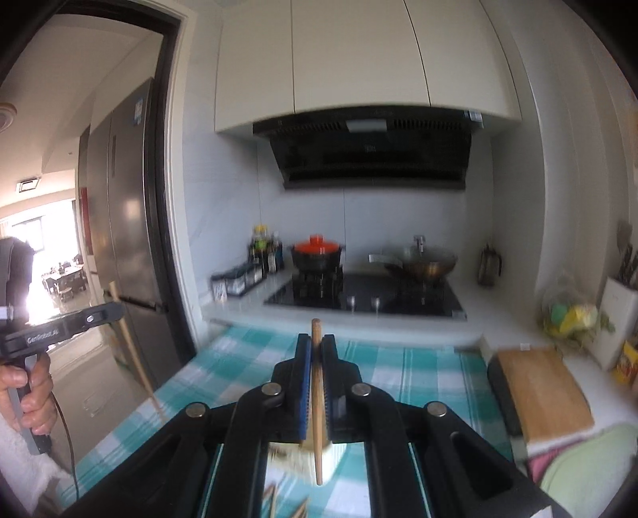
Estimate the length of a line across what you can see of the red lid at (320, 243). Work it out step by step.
Physical span ~ 18.3 cm
Endpoints: (294, 245), (337, 243)
Span in the image = sqrt((337 - 294)**2 + (245 - 243)**2) = 43 px
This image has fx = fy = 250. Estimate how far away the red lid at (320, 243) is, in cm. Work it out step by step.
Distance from the camera = focal length * physical span / span in the image = 250 * 18.3 / 43 = 106.4 cm
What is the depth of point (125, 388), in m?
1.434
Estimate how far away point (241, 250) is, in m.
1.189
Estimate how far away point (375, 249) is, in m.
1.219
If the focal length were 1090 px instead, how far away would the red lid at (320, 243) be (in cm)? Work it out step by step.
Distance from the camera = focal length * physical span / span in the image = 1090 * 18.3 / 43 = 463.9 cm
